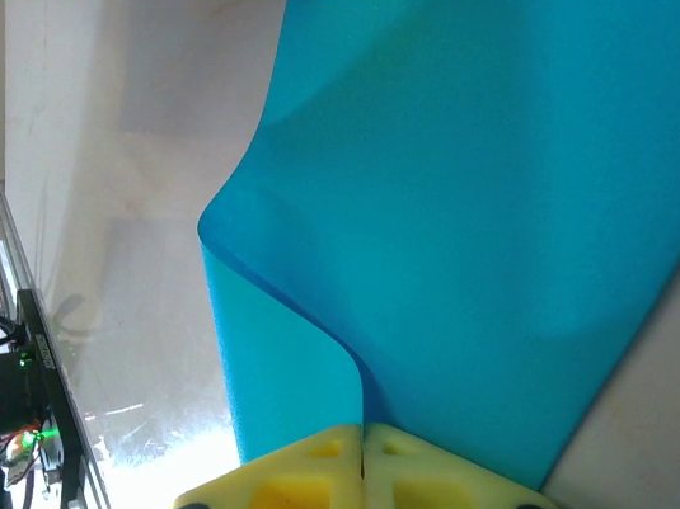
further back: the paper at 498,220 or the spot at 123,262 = the spot at 123,262
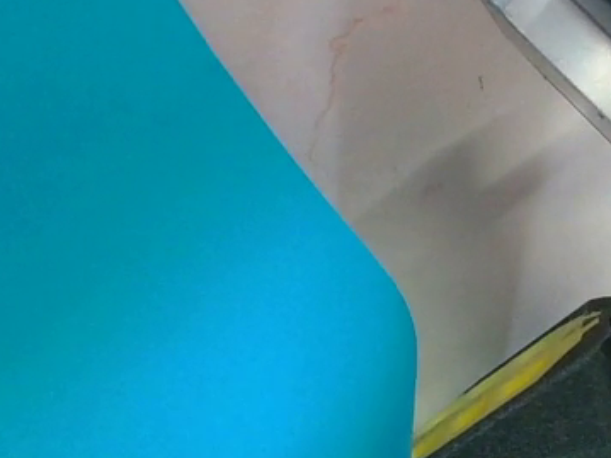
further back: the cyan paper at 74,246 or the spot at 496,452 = the cyan paper at 74,246
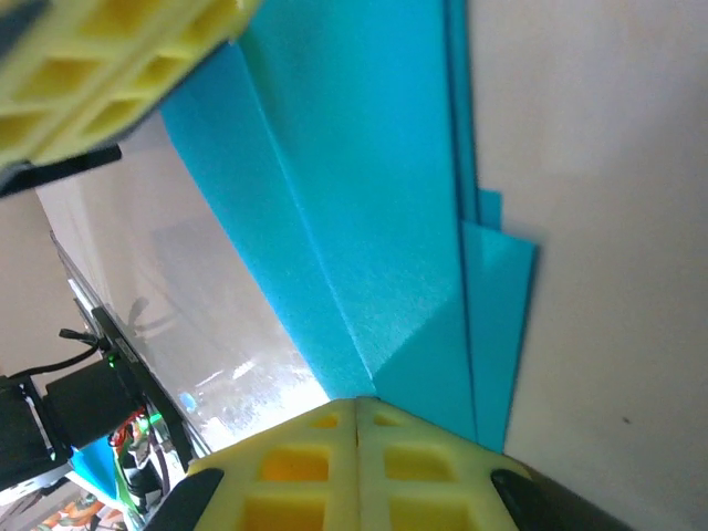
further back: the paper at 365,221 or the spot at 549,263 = the paper at 365,221
